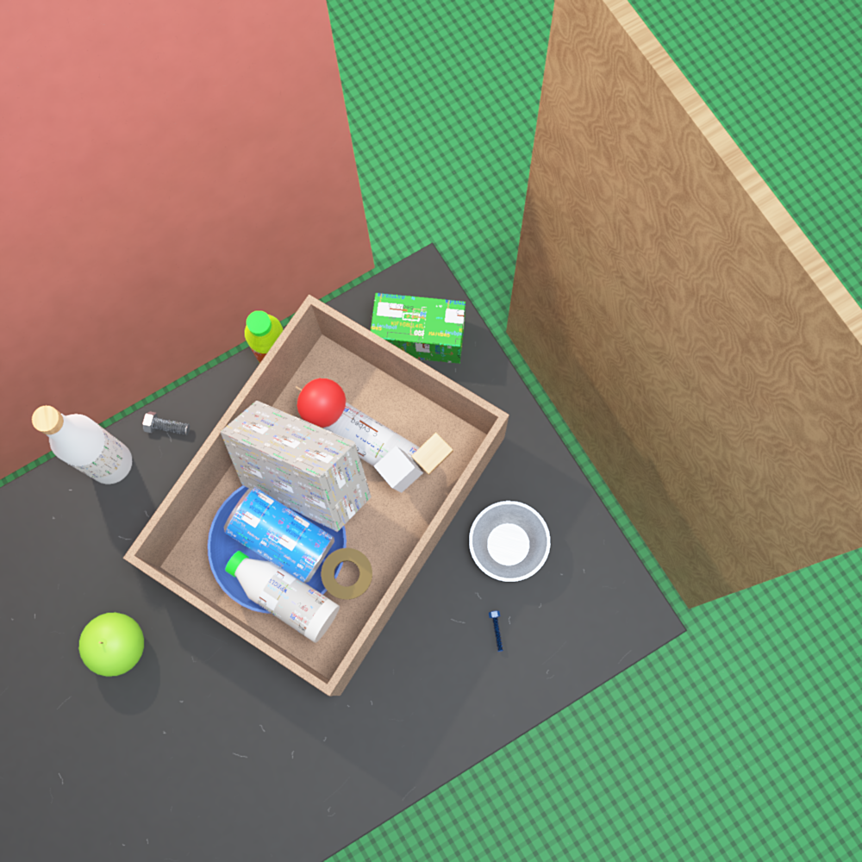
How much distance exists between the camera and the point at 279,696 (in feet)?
4.355

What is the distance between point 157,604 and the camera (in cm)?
135.9

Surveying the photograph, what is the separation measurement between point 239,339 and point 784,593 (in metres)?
1.182

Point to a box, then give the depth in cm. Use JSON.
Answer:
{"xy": [421, 326], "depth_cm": 136.8}

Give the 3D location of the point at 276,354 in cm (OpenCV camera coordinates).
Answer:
(-19.6, -9.7, 131.7)

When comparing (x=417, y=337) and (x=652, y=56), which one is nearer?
(x=652, y=56)

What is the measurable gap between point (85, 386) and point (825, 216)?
5.016 ft

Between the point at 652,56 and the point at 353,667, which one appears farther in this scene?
the point at 353,667

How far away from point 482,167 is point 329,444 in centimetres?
118.1

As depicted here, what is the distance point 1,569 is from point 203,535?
10.62 inches

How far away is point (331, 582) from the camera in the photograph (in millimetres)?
1277

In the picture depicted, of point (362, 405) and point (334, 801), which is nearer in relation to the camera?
point (334, 801)

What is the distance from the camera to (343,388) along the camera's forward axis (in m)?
1.423

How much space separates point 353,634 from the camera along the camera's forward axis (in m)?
1.341

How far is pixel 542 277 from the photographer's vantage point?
1690mm

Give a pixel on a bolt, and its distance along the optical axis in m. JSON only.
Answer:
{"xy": [163, 424], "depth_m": 1.400}

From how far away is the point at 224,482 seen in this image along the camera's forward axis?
4.574 ft

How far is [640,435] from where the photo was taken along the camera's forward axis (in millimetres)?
1666

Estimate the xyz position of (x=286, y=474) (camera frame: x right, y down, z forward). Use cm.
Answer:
(-17.0, 5.1, 122.5)
